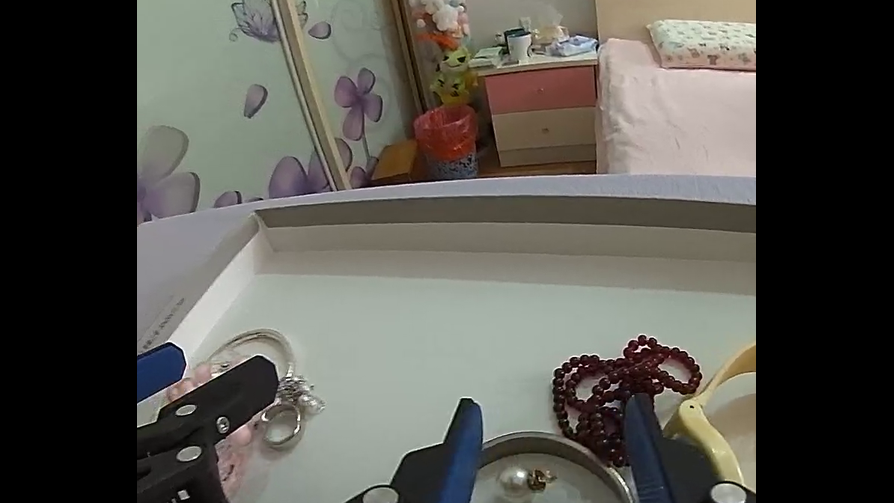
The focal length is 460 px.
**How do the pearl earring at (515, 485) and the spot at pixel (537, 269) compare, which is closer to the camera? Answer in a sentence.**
The pearl earring at (515, 485) is nearer.

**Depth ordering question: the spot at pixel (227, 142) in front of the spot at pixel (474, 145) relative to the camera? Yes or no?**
yes

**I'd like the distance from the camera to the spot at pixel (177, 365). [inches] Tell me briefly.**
Approximately 7.4 inches.

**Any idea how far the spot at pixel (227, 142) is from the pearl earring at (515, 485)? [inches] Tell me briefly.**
48.2 inches or so.

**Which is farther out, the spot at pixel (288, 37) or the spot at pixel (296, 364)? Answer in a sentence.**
The spot at pixel (288, 37) is further.

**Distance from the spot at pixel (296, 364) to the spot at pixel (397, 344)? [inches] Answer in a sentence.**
That's roughly 2.2 inches.

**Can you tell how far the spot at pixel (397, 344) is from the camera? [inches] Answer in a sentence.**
I'd say 8.3 inches.

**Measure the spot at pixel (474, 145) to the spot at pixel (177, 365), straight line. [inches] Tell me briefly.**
Close to 70.7 inches.

